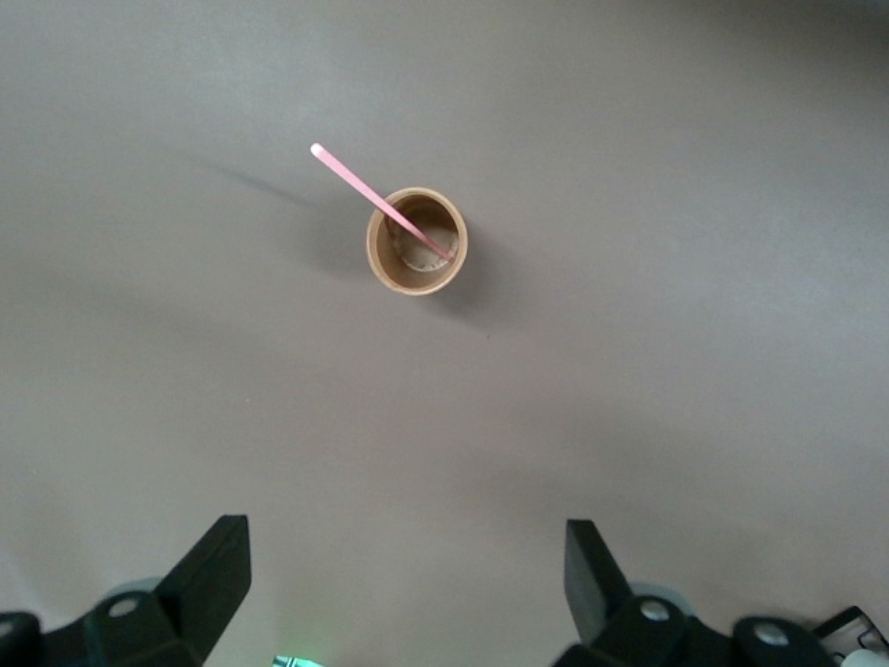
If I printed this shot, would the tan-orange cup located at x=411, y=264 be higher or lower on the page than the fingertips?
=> Higher.
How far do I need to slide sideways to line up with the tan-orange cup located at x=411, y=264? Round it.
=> Left by 2 centimetres.
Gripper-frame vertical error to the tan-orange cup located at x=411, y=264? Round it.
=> Up by 9 centimetres.
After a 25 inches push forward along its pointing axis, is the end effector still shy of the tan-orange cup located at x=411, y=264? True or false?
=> False.
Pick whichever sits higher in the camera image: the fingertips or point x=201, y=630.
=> The fingertips.
